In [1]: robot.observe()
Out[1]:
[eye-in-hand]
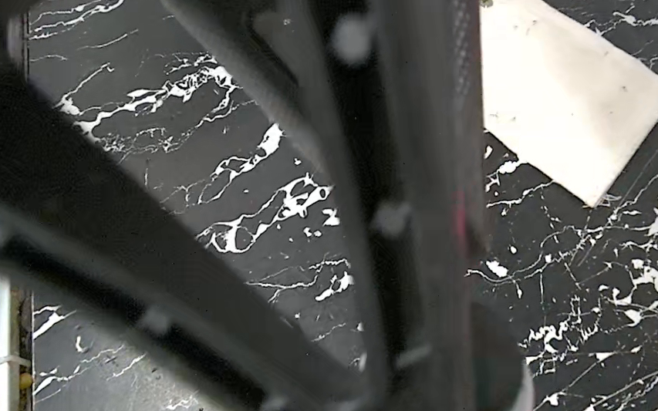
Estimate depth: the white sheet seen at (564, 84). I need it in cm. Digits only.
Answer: 37.9
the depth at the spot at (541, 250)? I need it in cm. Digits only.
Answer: 34.0
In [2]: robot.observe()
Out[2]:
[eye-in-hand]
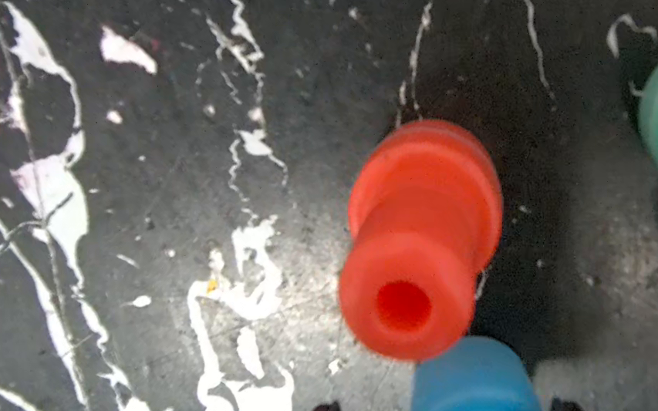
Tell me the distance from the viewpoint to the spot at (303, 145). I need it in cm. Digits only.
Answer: 10.4
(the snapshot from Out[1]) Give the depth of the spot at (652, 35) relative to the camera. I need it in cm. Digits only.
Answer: 39.1
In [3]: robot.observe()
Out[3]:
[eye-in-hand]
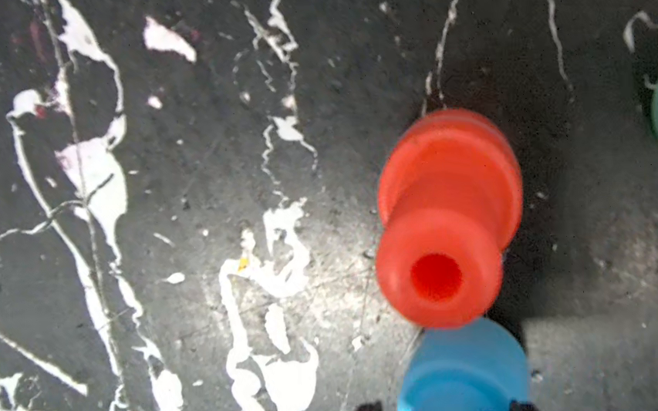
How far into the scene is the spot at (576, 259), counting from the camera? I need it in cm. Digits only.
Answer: 10.3
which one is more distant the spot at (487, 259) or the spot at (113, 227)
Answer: spot at (113, 227)
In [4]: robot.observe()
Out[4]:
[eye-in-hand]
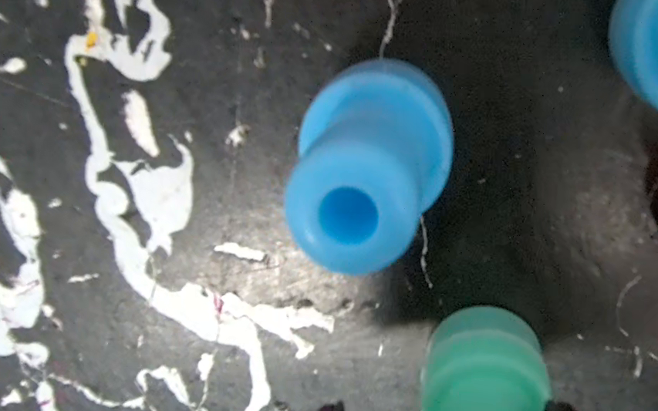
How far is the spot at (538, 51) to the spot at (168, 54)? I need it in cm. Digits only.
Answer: 7.1
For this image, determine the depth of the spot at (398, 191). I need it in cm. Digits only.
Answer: 6.8
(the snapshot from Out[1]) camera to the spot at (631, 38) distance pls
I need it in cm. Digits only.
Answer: 39.4
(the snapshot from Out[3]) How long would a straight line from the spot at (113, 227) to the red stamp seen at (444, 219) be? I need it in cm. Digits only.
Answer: 8.8
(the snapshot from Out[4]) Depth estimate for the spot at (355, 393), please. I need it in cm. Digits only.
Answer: 12.8
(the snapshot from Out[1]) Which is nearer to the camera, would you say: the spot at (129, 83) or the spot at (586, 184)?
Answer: spot at (586, 184)
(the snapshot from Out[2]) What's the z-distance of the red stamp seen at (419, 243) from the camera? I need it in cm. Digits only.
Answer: 6.5
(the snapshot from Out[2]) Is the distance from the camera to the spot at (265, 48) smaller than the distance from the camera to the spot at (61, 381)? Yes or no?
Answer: yes
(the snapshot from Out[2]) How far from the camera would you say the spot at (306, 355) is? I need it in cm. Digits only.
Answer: 12.3
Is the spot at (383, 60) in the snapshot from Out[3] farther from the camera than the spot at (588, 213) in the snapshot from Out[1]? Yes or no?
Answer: no
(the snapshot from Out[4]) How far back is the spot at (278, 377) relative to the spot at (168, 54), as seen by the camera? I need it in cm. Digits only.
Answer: 2.5
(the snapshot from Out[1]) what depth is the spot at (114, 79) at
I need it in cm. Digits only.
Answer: 48.1
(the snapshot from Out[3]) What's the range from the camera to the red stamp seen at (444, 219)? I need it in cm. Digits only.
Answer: 6.9
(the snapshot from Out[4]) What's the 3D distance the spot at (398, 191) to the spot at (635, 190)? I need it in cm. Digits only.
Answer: 5.7
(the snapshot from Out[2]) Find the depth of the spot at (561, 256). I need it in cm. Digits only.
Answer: 9.7
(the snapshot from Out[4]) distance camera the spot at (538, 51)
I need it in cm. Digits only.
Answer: 8.8
